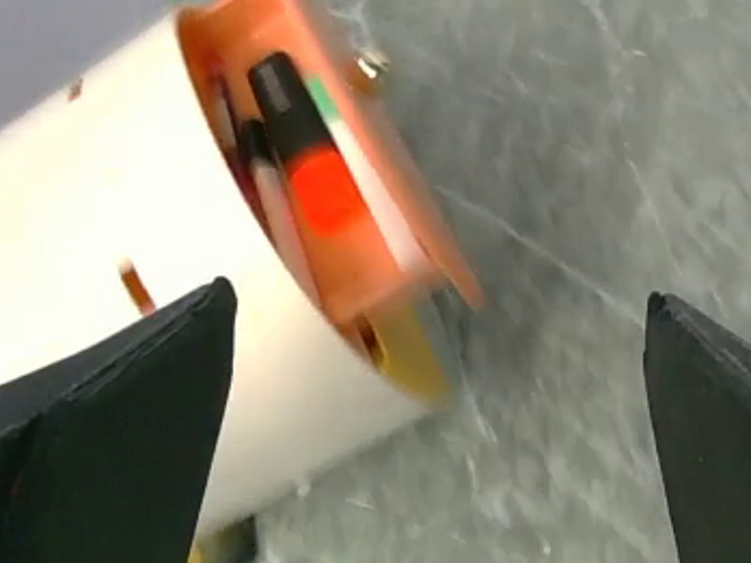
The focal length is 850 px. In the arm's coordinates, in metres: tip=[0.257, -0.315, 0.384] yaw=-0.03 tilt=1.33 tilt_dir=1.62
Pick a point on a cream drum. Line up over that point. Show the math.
Cream drum: at (108, 268)
Where the gripper would land: (648, 511)
Offset right in the picture: about -0.182 m
Offset up in the picture: about 0.071 m
Picture right, in the arm's axes = (cos(yaw), sin(yaw)) = (cos(-0.03), sin(-0.03)) = (1.000, -0.030)
Picture up, in the arm's axes = (-sin(yaw), cos(yaw)) = (0.030, 1.000)
Move = offset right * picture right + offset up * picture up = -0.182 * (1.000, -0.030) + 0.071 * (0.030, 1.000) = (-0.180, 0.076) m
Target = tip + move = (0.257, -0.315) + (-0.180, 0.076) = (0.077, -0.239) m
Length of the move = sqrt((-0.180)^2 + 0.076^2) = 0.195 m
Lined up to begin with (within 0.02 m)? 0.195 >= 0.02, so no
